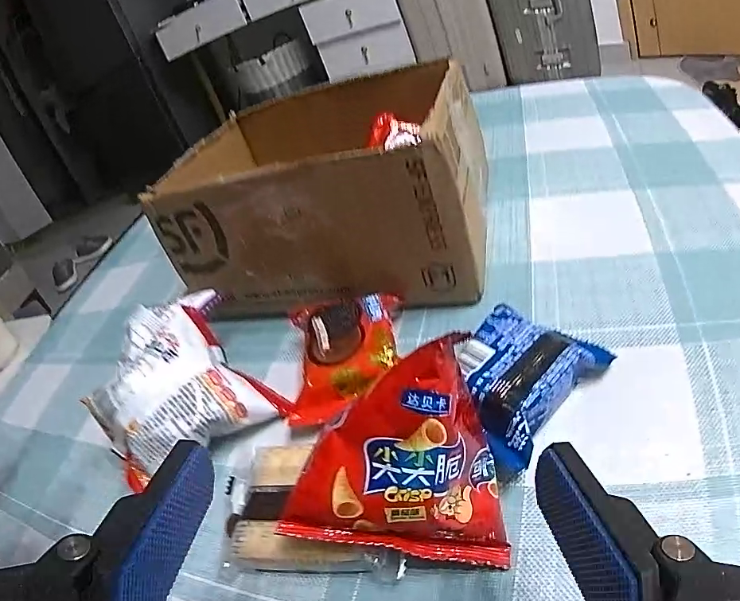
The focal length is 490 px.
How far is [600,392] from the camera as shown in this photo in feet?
0.653

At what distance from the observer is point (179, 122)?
1966 mm

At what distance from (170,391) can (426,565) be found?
0.472ft

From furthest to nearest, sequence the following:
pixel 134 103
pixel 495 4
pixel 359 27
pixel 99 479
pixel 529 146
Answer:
pixel 134 103, pixel 359 27, pixel 495 4, pixel 529 146, pixel 99 479

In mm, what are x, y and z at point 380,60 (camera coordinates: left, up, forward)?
(-38, 882, 1639)

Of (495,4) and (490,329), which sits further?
(495,4)

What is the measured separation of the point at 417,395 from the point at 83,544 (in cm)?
10.6

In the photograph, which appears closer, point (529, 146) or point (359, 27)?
point (529, 146)

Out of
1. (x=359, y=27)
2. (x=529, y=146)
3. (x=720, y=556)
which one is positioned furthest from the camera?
(x=359, y=27)

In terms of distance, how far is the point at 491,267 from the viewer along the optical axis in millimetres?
290

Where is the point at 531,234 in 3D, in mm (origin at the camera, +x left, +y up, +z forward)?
(-105, 43, 304)

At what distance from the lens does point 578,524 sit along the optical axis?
0.275ft

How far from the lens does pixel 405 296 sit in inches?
10.83

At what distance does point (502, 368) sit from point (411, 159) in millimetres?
101

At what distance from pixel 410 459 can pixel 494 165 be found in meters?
0.305

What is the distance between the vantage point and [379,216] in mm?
242

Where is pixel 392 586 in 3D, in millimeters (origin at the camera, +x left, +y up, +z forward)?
(-9, -109, 165)

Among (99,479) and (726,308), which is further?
(99,479)

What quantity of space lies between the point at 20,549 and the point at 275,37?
2298 millimetres

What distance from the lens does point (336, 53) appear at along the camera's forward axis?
65.16 inches

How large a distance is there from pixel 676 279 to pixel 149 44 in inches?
86.67

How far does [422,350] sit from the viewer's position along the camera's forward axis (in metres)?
0.158

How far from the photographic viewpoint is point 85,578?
0.061m
